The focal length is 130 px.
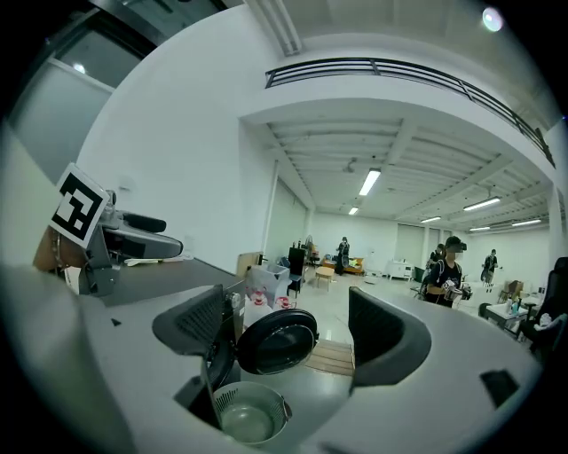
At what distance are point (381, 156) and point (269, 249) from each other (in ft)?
9.330

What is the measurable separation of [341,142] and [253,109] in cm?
139.5

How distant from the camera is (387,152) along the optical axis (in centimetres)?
169.9

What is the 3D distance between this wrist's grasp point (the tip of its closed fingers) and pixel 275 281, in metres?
1.744

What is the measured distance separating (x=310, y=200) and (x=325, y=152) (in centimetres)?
284.8

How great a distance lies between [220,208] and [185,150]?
2.230ft

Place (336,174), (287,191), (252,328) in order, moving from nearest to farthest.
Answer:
(252,328), (336,174), (287,191)

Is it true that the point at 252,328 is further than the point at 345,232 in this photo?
No

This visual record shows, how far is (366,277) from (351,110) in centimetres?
543.1

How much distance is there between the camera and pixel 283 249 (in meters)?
3.722

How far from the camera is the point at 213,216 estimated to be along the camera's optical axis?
1.301 metres

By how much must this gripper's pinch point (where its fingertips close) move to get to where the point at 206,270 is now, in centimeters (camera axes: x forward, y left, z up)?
(48.1, 37.0, -17.1)

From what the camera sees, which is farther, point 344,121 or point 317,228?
point 317,228

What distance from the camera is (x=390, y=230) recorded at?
4.807 m

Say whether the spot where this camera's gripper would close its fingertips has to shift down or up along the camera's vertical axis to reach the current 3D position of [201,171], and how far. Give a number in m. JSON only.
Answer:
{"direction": "up", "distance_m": 0.549}

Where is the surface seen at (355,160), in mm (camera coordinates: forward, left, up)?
(2209, -1368, 1208)

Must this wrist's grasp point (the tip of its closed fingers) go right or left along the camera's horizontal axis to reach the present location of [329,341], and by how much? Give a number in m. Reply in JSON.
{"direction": "right", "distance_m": 0.584}

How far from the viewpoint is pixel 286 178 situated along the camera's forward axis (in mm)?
3216

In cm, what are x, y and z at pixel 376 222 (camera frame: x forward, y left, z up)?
(502.1, -399.0, 10.9)

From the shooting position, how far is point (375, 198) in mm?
3583

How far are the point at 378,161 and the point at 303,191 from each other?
238.8cm

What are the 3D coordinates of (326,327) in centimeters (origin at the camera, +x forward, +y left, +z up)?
(170.1, -66.0, -158.3)

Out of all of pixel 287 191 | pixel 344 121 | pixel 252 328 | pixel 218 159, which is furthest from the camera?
pixel 287 191

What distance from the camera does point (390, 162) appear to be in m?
1.699

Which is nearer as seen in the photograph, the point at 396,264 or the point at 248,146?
the point at 248,146

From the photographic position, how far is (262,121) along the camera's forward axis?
4.576 ft

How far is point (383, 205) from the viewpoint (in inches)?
155.12
